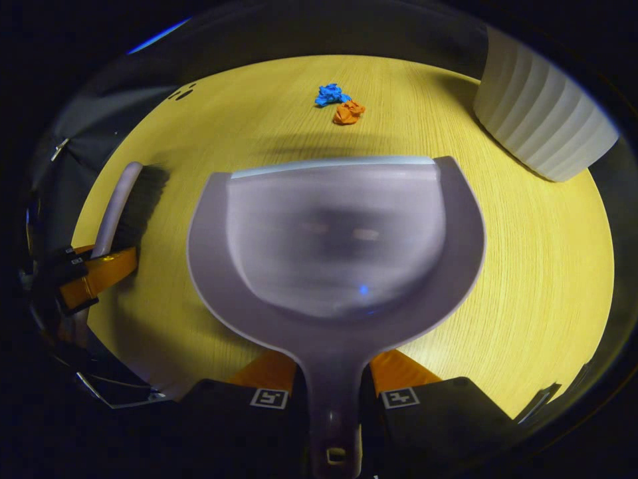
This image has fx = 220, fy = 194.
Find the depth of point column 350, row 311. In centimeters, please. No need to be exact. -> 14 cm
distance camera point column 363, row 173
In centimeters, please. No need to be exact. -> 16 cm
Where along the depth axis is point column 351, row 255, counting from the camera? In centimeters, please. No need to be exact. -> 15 cm
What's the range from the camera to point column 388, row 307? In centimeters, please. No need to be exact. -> 13 cm
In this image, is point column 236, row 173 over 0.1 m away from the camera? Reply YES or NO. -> YES
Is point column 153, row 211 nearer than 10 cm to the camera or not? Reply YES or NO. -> NO
